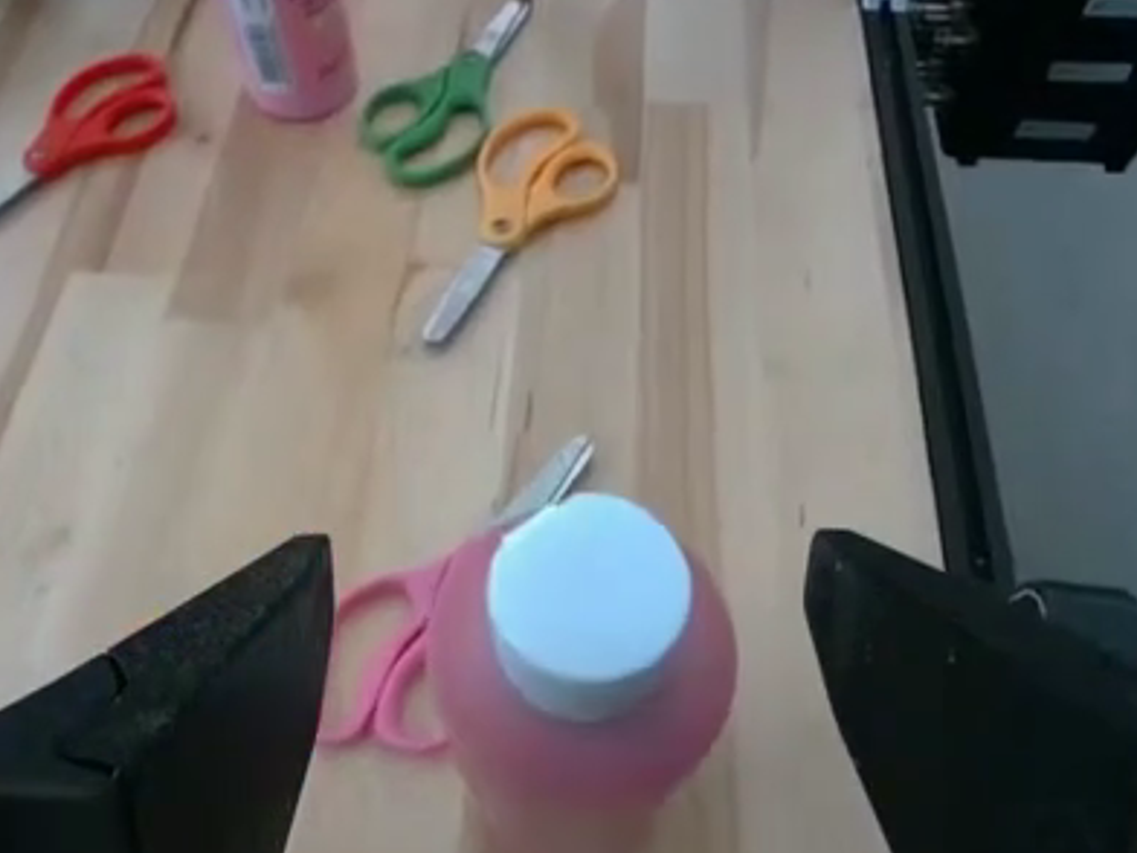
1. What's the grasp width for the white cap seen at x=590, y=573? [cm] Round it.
3 cm
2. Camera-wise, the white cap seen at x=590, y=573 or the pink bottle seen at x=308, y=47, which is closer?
the white cap
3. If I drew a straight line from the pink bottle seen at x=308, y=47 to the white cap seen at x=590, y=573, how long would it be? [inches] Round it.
12 in
